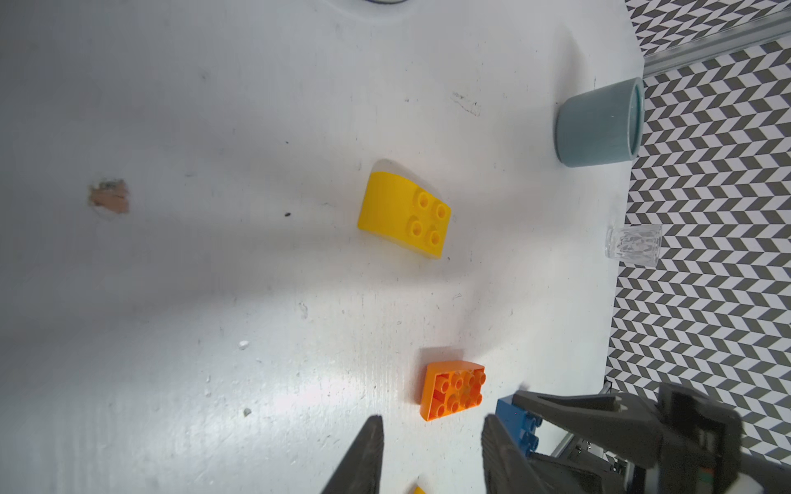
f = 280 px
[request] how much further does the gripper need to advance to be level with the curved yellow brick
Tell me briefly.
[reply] I'd say 9.6 centimeters.
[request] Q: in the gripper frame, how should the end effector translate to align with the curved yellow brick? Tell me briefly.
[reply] 0.7 centimeters to the left and 4.1 centimeters up.
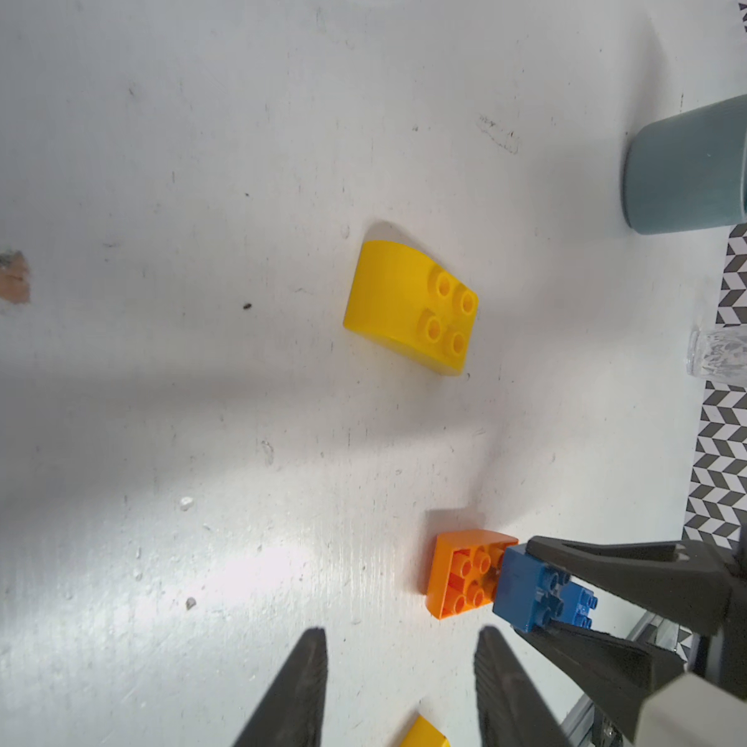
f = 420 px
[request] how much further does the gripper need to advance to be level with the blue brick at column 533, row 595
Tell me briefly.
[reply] I'd say 7.4 centimeters.
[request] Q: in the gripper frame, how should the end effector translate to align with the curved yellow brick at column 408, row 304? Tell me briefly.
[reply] 1.3 centimeters to the right and 4.6 centimeters up.
